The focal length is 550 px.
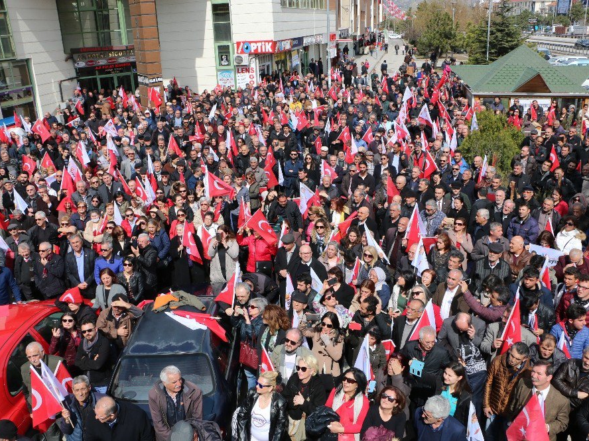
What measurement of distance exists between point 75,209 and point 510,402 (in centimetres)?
842

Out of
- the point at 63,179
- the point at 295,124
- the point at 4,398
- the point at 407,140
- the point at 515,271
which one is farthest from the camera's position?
the point at 295,124

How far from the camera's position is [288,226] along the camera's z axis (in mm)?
8815

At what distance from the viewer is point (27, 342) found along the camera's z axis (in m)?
5.76

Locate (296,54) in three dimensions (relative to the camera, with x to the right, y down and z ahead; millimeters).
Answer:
(164, -11453, 37971)

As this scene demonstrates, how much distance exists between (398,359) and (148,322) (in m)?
2.77

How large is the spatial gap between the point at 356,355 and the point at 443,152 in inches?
262

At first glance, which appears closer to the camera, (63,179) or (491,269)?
(491,269)

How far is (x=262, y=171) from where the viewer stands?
11.2 m

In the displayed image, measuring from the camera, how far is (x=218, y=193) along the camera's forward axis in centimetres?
1037

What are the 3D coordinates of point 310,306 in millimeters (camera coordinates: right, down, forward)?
(185, 1025, 6521)

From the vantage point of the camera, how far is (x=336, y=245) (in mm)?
7352

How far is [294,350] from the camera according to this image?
17.6 feet

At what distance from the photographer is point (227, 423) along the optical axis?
5538 mm

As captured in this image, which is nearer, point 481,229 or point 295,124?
point 481,229

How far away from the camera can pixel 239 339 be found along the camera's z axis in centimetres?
651

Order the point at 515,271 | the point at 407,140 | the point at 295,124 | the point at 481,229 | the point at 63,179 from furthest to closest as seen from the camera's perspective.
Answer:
the point at 295,124 → the point at 407,140 → the point at 63,179 → the point at 481,229 → the point at 515,271

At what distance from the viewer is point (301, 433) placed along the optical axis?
16.6 feet

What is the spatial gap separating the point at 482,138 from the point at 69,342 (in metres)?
9.73

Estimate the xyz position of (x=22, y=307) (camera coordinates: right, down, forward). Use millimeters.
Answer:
(-3125, 1004, 6386)

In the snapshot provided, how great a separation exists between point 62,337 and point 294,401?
293cm

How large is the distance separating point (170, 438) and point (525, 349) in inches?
127

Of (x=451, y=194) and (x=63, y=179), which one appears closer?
(x=451, y=194)
